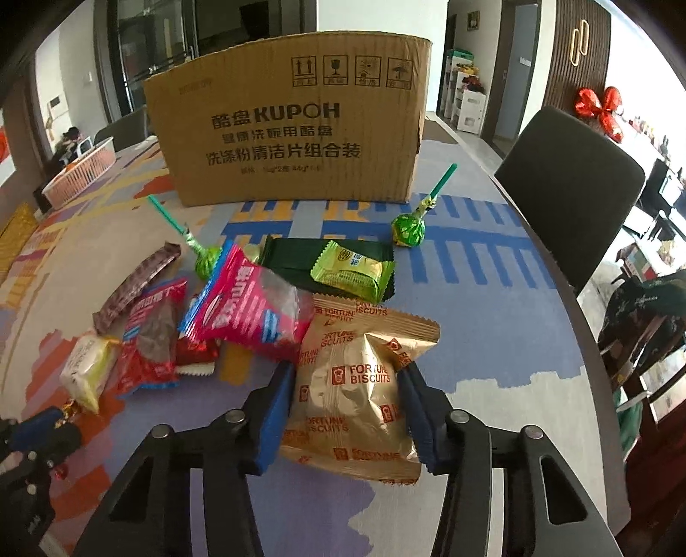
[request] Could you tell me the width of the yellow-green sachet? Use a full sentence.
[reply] The yellow-green sachet measures 2.3 cm across.
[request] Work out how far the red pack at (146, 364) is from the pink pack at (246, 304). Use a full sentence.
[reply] The segment joining the red pack at (146, 364) and the pink pack at (246, 304) has a length of 7.4 cm.
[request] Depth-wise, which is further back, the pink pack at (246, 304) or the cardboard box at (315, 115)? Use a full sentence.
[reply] Between the pink pack at (246, 304) and the cardboard box at (315, 115), the object deeper in the scene is the cardboard box.
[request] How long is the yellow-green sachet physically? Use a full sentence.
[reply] The overall length of the yellow-green sachet works out to 4.2 cm.
